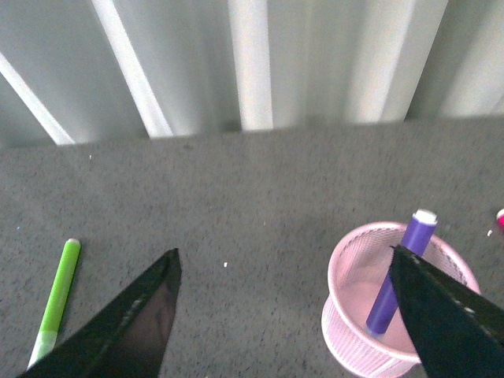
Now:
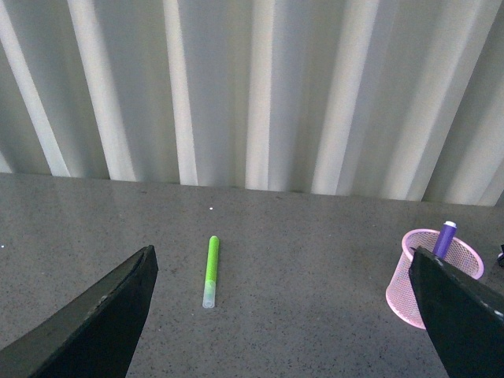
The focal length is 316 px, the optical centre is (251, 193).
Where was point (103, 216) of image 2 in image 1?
out of view
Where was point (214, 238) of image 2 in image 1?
[71, 243]
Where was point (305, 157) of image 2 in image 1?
[220, 78]
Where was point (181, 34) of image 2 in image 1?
out of view
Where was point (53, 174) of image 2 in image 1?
out of view
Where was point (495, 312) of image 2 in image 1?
on the gripper
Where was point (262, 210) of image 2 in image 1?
[160, 174]
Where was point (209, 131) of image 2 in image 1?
[51, 60]
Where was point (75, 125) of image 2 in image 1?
out of view
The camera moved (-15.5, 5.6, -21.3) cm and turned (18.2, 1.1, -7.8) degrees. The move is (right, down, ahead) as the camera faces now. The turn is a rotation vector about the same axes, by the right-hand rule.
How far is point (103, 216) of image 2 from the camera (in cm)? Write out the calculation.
Same point in image 1: out of view, so can't triangulate
Depth by eye ≈ 58.0 cm
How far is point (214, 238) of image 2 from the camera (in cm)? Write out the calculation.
Same point in image 1: (71, 243)
Lens distortion: small
Without the rotation = (71, 243) rotated by (-18.2, -1.1, 7.8) degrees = (32, 327)
Disparity in x = 32 − 214 = -182 px
Pixels from centre = 32 − 251 = -219 px
Depth = (focal length × move right − pixels from centre × move ahead) ÷ disparity = (316 × (-15.5) − (-219) × (-21.3)) ÷ (-182) = (-4898 − 4664.7) ÷ (-182) = -9562.7 ÷ (-182) = 52.5 cm
